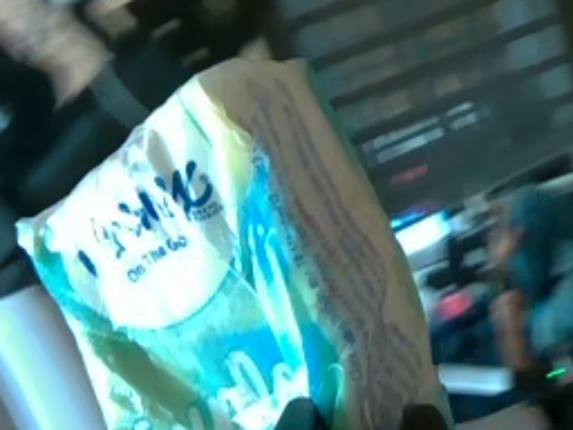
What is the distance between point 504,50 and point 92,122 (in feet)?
1.072

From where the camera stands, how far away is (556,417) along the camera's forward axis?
0.477 metres

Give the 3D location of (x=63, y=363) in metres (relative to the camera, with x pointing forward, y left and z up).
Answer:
(0.492, 0.139, -0.094)

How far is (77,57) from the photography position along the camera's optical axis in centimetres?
45.6

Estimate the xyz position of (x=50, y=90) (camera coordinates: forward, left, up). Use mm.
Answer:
(473, 145, 78)

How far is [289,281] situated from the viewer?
0.309ft

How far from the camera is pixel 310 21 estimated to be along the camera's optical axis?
0.549 m

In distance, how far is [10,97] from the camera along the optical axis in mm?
468

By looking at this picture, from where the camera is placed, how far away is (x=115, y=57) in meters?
0.435

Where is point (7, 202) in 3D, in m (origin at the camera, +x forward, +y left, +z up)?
(0.470, 0.168, 0.009)

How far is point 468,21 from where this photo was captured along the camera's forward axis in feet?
1.838

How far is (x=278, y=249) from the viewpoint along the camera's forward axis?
0.096 meters

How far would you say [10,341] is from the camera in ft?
1.585

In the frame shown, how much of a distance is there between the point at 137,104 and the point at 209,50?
0.177 ft
